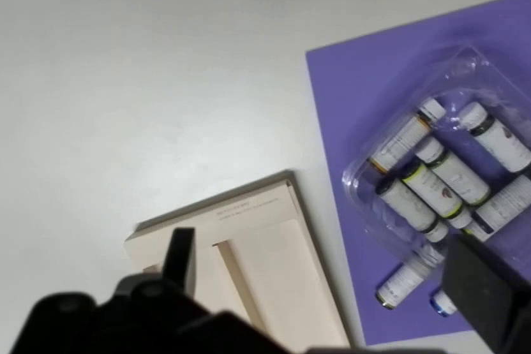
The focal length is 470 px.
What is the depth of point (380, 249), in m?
0.487
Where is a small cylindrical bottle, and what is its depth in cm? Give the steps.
Pixel: (484, 127)
Edges: (464, 107), (526, 167)
Size in the image = sqrt((526 - 464)^2 + (167 - 107)^2) = 86 px
True size ≈ 7.6 cm
Distance from the camera = focal length * true size / size in the image = 470 * 7.6 / 86 = 41.5 cm
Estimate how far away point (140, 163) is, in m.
0.484
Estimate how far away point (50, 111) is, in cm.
47.5
